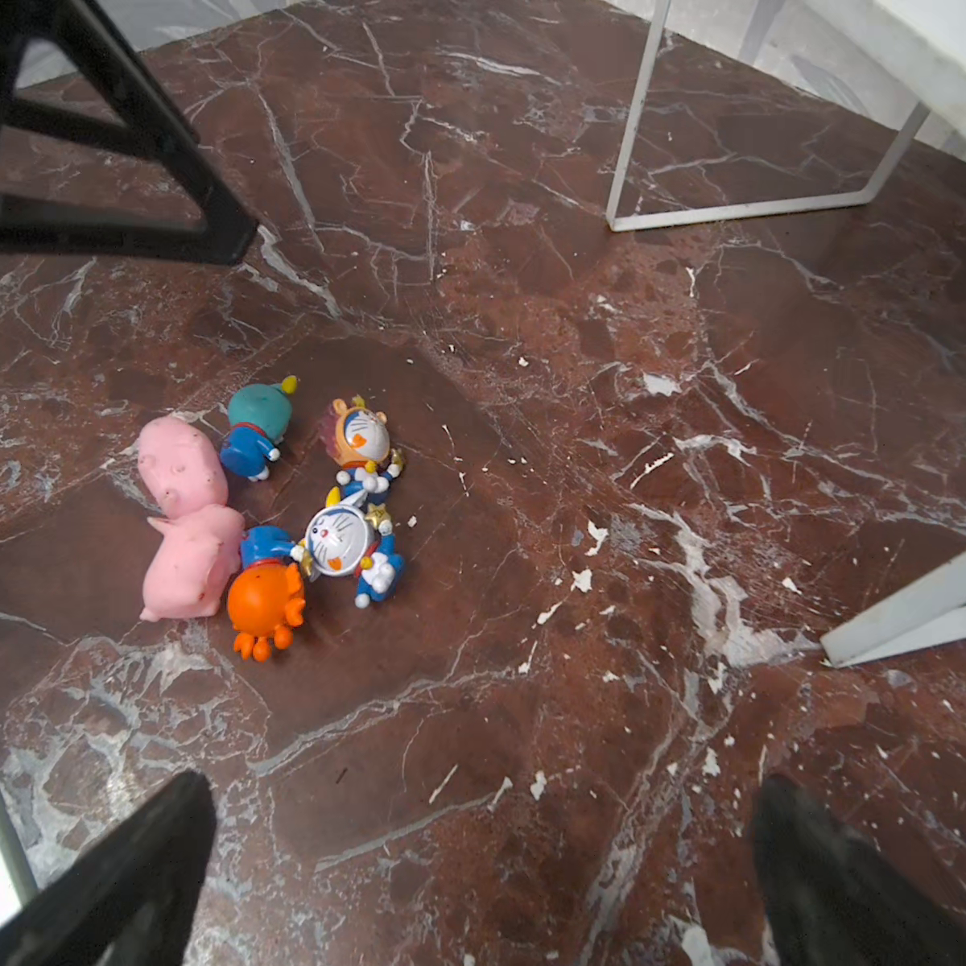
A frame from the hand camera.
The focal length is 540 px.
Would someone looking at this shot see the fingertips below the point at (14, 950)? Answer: no
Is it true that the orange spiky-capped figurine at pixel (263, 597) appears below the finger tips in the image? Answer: no
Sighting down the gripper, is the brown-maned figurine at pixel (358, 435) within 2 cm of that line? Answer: no
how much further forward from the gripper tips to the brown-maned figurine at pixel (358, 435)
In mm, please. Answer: 173 mm
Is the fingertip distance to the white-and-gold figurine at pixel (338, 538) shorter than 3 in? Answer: no
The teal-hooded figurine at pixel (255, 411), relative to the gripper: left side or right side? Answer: left
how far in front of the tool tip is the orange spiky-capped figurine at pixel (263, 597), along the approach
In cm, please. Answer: 11.1 cm
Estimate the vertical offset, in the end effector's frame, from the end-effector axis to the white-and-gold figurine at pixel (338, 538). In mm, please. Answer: 31 mm down
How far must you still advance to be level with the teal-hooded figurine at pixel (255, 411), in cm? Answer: 18.8 cm
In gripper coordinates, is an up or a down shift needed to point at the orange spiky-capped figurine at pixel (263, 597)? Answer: down
